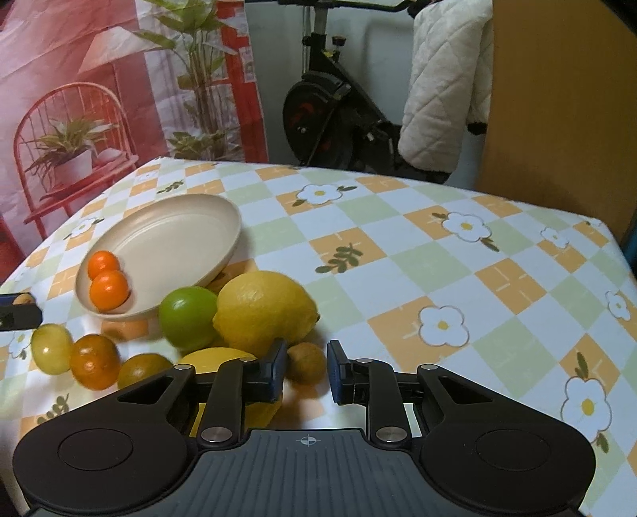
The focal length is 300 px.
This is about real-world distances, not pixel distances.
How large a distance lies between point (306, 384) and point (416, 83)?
70.5 cm

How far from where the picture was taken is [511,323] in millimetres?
191

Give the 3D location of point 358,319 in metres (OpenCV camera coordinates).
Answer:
(0.038, 0.030, 0.216)

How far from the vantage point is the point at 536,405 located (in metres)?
0.140

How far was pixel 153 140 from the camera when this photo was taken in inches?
32.85

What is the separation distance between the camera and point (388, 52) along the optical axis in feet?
3.171

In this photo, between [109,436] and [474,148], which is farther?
[474,148]

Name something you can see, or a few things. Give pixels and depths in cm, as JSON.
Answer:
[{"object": "big lemon", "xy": [265, 308], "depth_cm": 17.0}, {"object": "green fruit", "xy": [188, 316], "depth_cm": 18.5}]

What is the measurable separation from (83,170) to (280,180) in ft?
2.602

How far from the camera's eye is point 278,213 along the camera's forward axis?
336 mm

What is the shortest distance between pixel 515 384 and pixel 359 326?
12.3 centimetres

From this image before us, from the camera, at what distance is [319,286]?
24.4 cm

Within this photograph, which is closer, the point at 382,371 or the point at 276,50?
the point at 382,371

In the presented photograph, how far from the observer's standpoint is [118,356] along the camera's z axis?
0.608 feet

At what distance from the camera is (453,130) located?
22.13 inches

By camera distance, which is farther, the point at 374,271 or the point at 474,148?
the point at 474,148

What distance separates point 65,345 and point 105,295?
62 mm

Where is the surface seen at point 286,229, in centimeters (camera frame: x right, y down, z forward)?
(-2.0, -5.2, 31.1)
